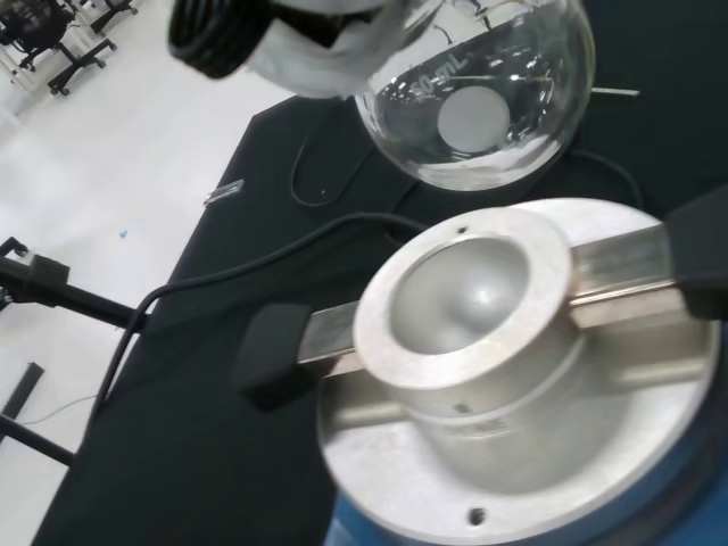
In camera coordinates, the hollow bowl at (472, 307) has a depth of 24 cm.
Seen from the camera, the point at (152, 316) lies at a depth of 59 cm.
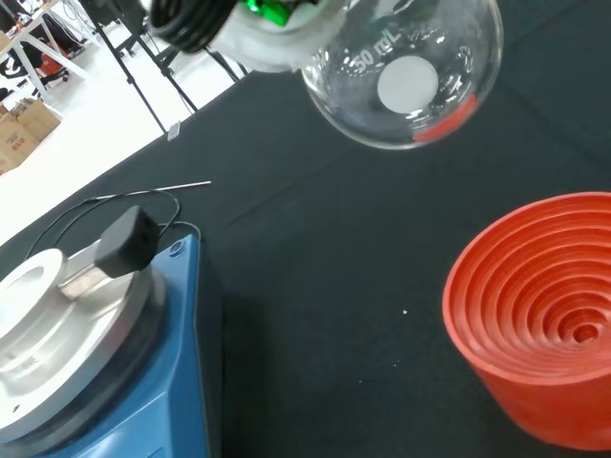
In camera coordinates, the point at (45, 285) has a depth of 33 cm.
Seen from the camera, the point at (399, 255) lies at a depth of 37 cm.
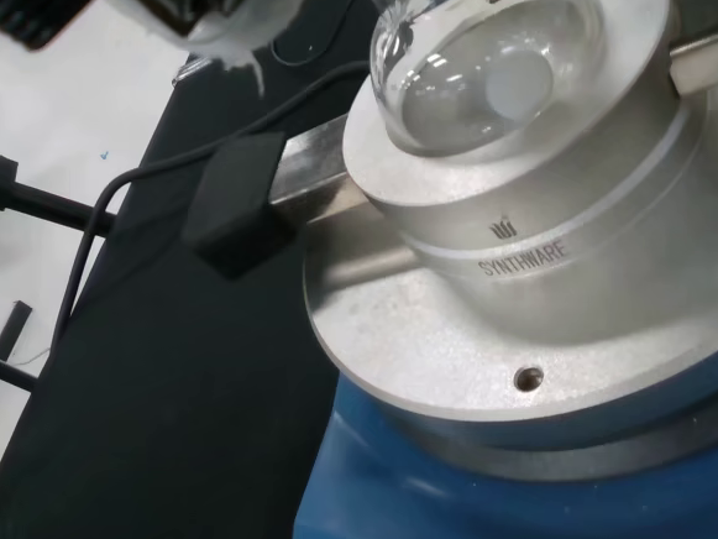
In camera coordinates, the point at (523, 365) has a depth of 15 cm.
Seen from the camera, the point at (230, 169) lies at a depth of 22 cm.
